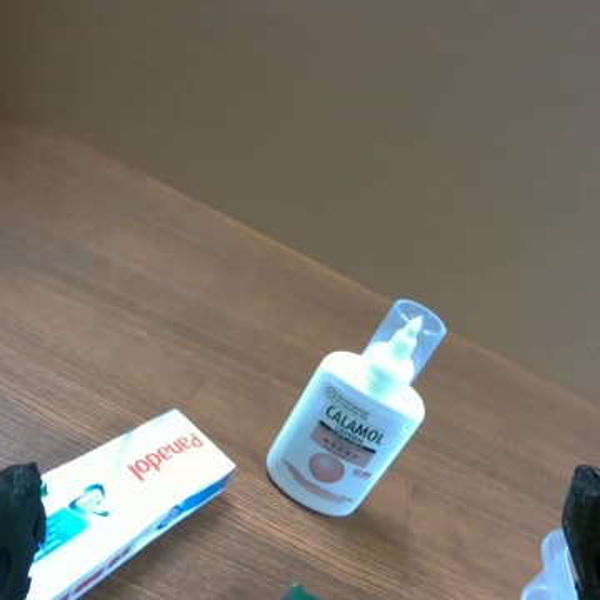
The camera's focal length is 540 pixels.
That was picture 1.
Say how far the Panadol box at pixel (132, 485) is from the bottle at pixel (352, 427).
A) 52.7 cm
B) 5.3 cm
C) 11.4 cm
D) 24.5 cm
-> C
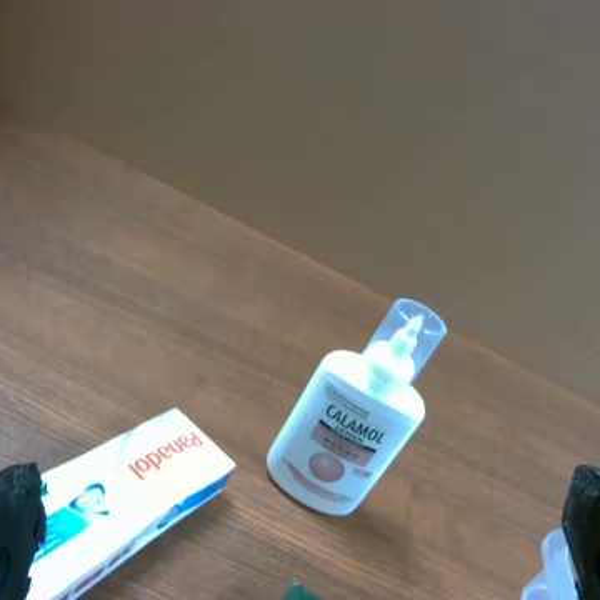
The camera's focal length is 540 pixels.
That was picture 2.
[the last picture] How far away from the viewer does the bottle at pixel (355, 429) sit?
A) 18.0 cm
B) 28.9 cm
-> B
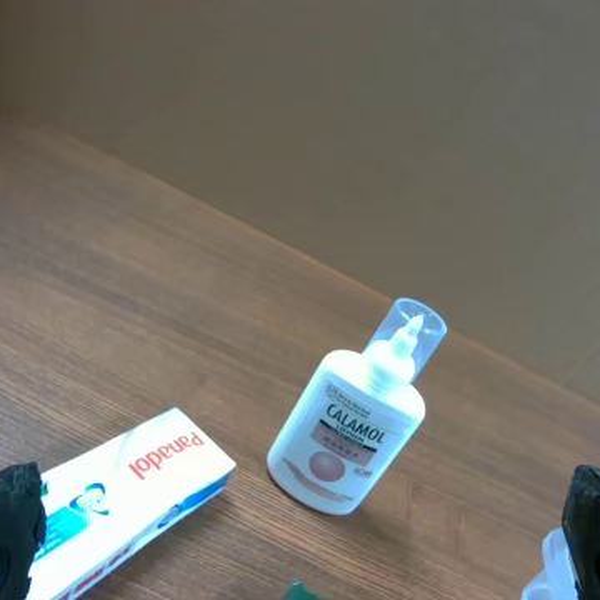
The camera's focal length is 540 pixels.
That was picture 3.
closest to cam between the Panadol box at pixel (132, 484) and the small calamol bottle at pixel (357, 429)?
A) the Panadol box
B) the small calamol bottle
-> A
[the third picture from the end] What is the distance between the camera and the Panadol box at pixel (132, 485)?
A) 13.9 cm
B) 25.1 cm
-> B
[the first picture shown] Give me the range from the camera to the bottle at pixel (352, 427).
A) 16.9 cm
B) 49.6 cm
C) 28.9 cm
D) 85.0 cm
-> C
